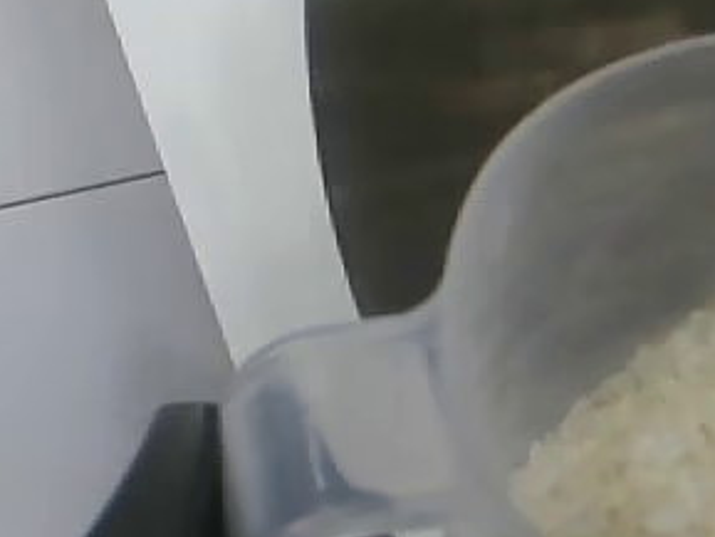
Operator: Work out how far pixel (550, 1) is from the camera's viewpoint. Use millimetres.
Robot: 238
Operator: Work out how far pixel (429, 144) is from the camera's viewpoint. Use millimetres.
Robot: 243
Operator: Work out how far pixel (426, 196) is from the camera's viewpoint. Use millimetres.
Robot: 244
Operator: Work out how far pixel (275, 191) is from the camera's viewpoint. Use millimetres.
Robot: 433
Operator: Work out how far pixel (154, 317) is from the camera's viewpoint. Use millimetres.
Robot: 584
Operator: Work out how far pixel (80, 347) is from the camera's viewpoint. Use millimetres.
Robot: 560
